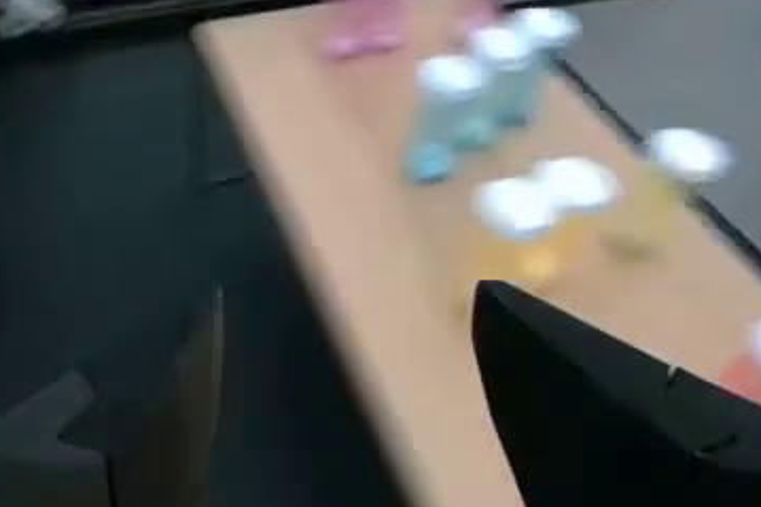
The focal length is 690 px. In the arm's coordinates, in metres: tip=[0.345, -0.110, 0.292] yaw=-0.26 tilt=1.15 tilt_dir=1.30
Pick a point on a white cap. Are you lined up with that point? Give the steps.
White cap: at (685, 151)
Going straight down, the gripper lands: below the picture
Gap right in the picture: about 0.157 m
Gap up in the picture: about 0.147 m
Picture right, in the arm's axes = (cos(yaw), sin(yaw)) = (cos(-0.26), sin(-0.26)) = (0.966, -0.257)
Picture up, in the arm's axes = (-sin(yaw), cos(yaw)) = (0.257, 0.966)
Move = gap right * picture right + gap up * picture up = 0.157 * (0.966, -0.257) + 0.147 * (0.257, 0.966) = (0.189, 0.102) m
Goal = tip + move = (0.345, -0.110) + (0.189, 0.102) = (0.534, -0.008) m
Distance to move = sqrt(0.189^2 + 0.102^2) = 0.215 m
Lined up (within 0.02 m)? 0.215 >= 0.02, so no
